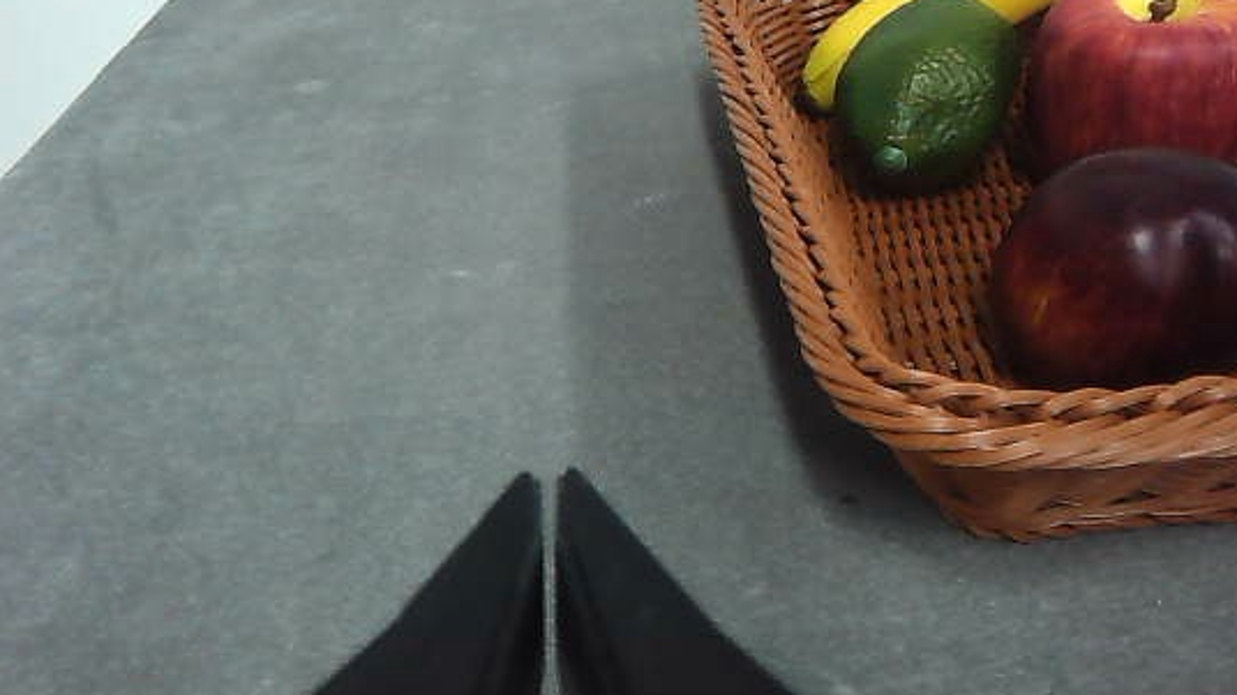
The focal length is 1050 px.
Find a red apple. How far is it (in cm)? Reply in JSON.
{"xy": [1150, 54], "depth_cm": 29.9}
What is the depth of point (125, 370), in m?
0.350
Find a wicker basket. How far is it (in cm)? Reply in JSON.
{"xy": [885, 273], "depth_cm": 32.6}
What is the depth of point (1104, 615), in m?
0.232
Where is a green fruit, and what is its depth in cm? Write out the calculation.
Location: (926, 86)
Endpoints: (868, 174), (985, 5)
Span in pixels = sqrt((985 - 868)^2 + (174 - 5)^2) = 206 px
Physical span ≈ 7.0 cm
Depth = focal length * physical span / span in pixels = 1050 * 7.0 / 206 = 35.7 cm
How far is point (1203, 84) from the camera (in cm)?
29.6
